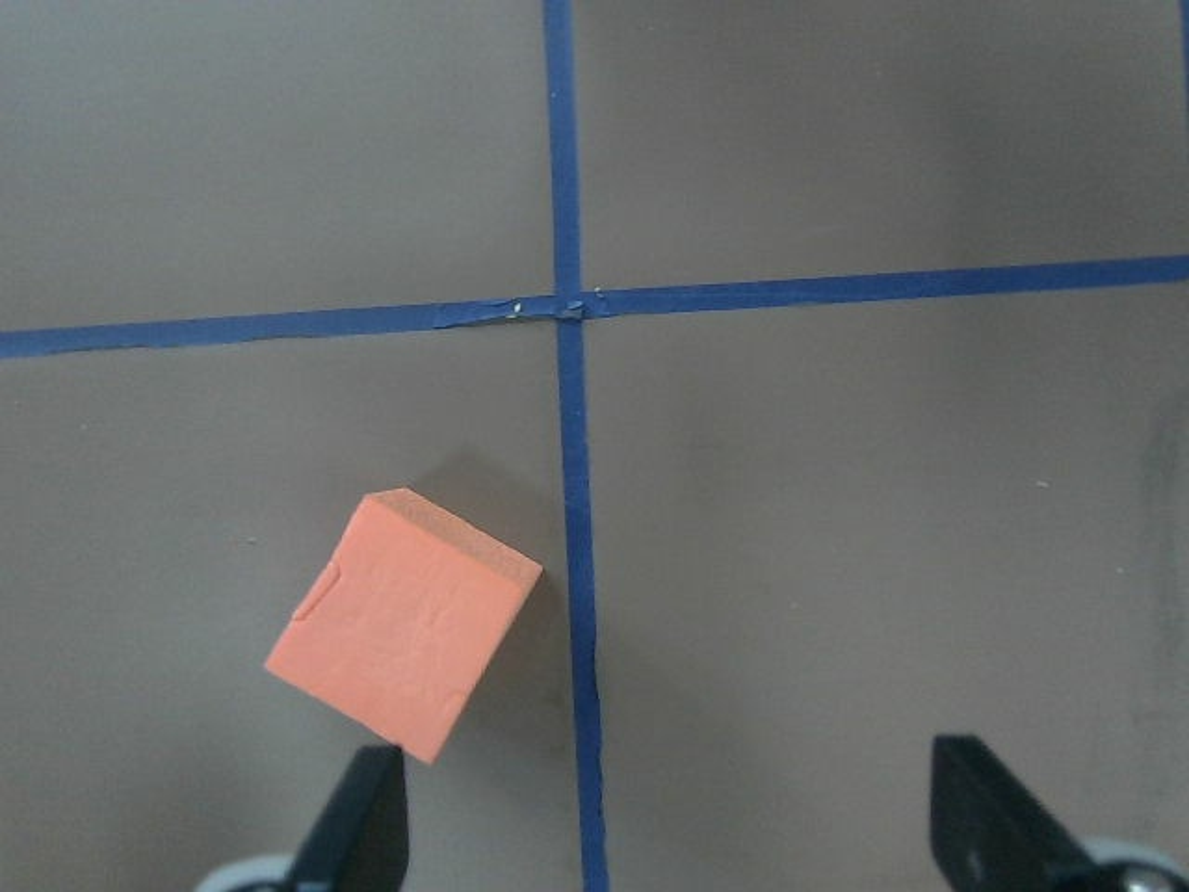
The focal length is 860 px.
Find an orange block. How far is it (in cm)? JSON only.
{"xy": [394, 636], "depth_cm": 25.8}
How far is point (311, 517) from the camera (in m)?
0.32
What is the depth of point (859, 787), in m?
0.32
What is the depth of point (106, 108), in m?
0.31
